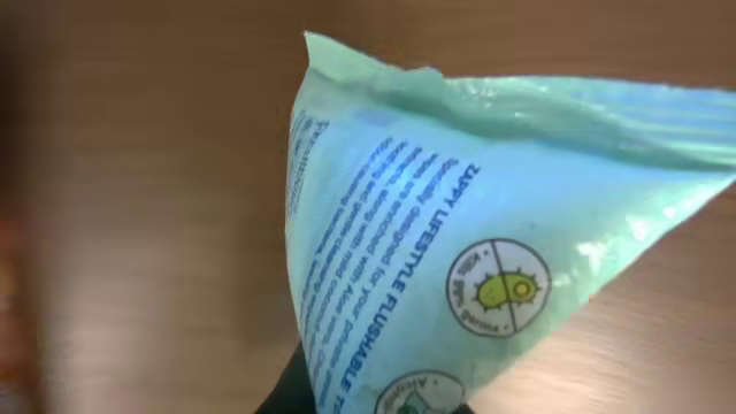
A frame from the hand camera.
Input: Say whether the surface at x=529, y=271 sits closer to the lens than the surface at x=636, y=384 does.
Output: yep
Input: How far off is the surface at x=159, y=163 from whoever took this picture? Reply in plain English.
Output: It's about 12.6 centimetres away.
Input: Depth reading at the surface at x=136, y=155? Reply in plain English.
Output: 12.6 centimetres, roughly.
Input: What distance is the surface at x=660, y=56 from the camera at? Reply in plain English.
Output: Roughly 11.0 centimetres.
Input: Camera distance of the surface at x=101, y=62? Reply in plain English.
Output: I'd say 12.0 centimetres.
